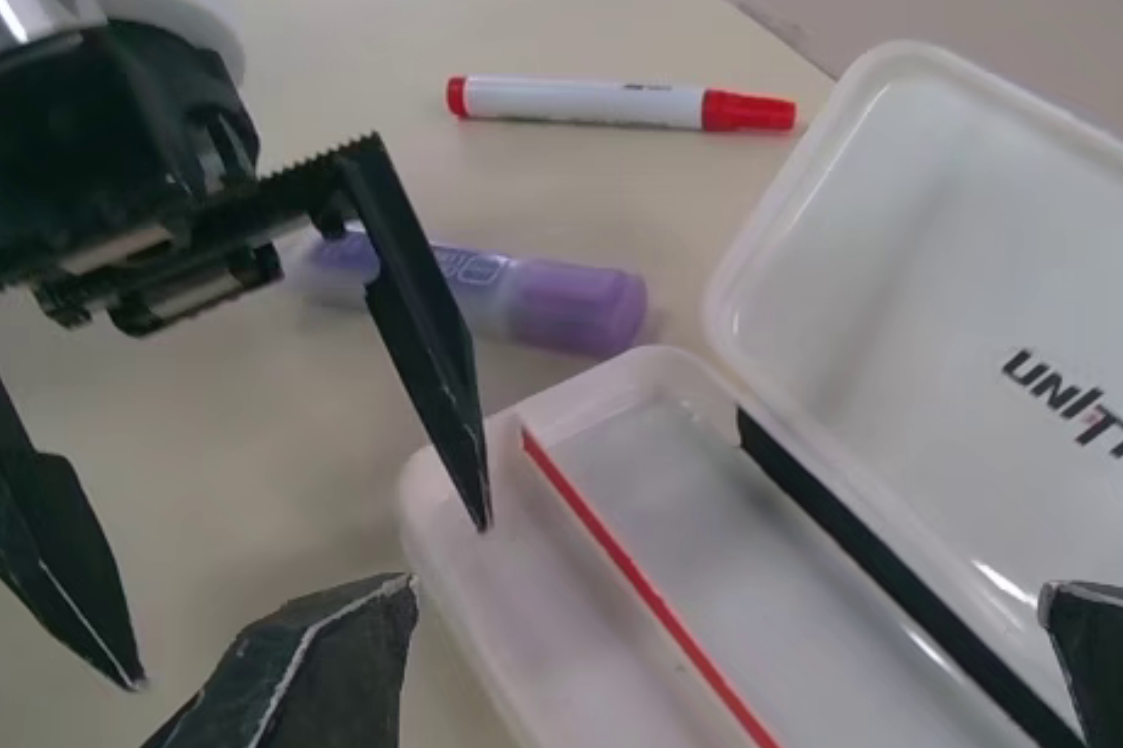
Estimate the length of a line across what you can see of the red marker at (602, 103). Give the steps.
Physical size ≈ 12.7 cm
Opposite edges: (446, 95), (794, 113)
Apparent size = √((794 − 446)² + (113 − 95)²) = 348 px
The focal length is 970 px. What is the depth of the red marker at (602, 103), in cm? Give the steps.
Depth = focal length × physical size / apparent size = 970 × 12.7 / 348 = 35.4 cm
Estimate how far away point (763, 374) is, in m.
0.25
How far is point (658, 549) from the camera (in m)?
0.23
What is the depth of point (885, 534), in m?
0.22
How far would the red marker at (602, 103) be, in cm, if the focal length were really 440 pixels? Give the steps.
Depth = focal length × physical size / apparent size = 440 × 12.7 / 348 = 16.1 cm
